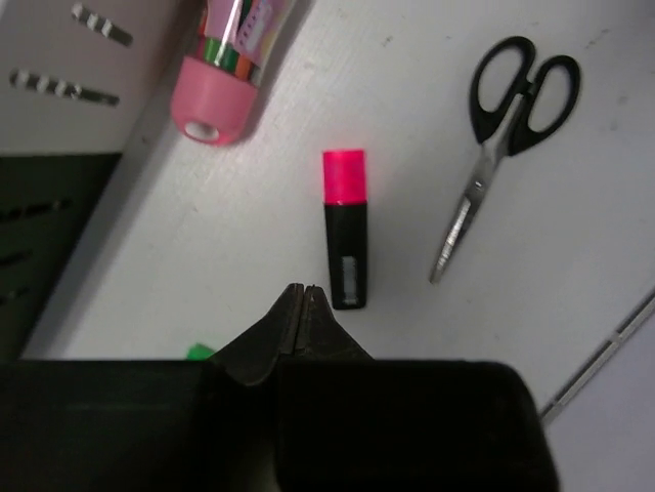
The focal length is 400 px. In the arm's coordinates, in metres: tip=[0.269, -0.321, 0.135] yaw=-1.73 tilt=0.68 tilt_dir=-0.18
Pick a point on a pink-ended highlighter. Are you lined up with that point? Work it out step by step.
Pink-ended highlighter: at (344, 166)
Spot straight below the gripper: (310, 238)
Offset right in the image ≈ 0.021 m
Offset up in the image ≈ 0.047 m
Image right, in the arm's axes = (cos(yaw), sin(yaw)) = (cos(-1.73), sin(-1.73)) = (-0.159, -0.987)
Image up, in the arm's axes = (-sin(yaw), cos(yaw)) = (0.987, -0.159)
Move = offset right × image right + offset up × image up = 0.021 × (-0.159, -0.987) + 0.047 × (0.987, -0.159) = (0.043, -0.028) m
Goal = tip + move = (0.269, -0.321) + (0.043, -0.028) = (0.312, -0.349) m
Length of the move = √(0.043² + (-0.028)²) = 0.051 m
Lined up (within 0.02 m)? 0.051 ≥ 0.02, so no
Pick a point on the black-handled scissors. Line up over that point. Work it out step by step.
Black-handled scissors: at (519, 137)
Spot straight below the gripper: (310, 238)
Offset right in the image ≈ 0.130 m
Offset up in the image ≈ 0.064 m
Image right, in the arm's axes = (cos(yaw), sin(yaw)) = (cos(-1.73), sin(-1.73)) = (-0.159, -0.987)
Image up, in the arm's axes = (-sin(yaw), cos(yaw)) = (0.987, -0.159)
Move = offset right × image right + offset up × image up = 0.130 × (-0.159, -0.987) + 0.064 × (0.987, -0.159) = (0.042, -0.138) m
Goal = tip + move = (0.269, -0.321) + (0.042, -0.138) = (0.311, -0.459) m
Length of the move = √(0.042² + (-0.138)²) = 0.144 m
Lined up before the move (within 0.02 m)? 0.144 ≥ 0.02, so no
